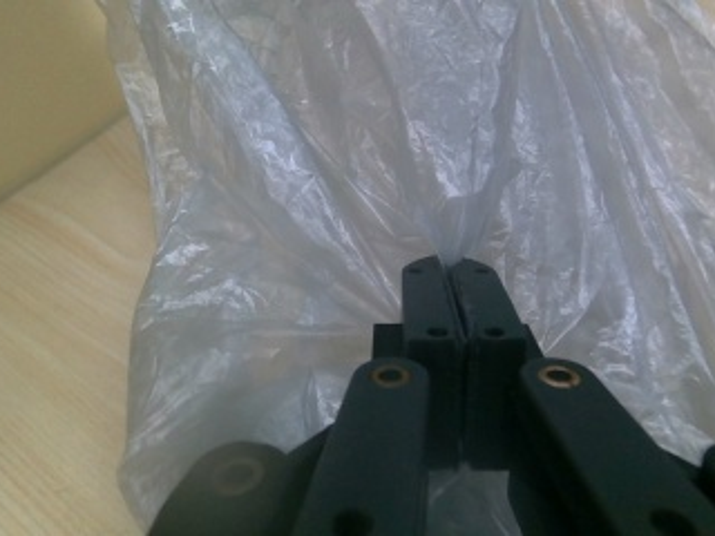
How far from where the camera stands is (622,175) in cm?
17.1

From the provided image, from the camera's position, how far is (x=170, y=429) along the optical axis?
0.455ft

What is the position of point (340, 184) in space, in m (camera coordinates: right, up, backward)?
(-0.005, 0.029, -0.168)

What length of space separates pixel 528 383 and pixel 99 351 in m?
0.153

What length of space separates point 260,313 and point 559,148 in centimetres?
12.2

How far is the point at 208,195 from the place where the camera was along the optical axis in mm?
178

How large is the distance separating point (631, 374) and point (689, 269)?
0.050 m

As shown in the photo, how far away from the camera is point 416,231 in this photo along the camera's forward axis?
0.512 ft

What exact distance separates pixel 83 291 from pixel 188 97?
8.0cm

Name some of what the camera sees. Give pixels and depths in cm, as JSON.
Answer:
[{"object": "bag", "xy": [599, 168], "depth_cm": 17.2}]

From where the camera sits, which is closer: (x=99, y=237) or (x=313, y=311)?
(x=313, y=311)

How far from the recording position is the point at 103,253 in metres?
0.194

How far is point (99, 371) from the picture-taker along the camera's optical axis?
16.8 centimetres

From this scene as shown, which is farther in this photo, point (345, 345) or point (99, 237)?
point (99, 237)

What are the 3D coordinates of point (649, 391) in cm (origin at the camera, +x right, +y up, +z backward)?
(8.2, -3.5, -12.9)

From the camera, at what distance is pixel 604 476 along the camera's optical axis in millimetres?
49

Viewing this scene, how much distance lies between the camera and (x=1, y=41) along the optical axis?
0.185 m

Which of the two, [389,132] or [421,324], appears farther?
[389,132]
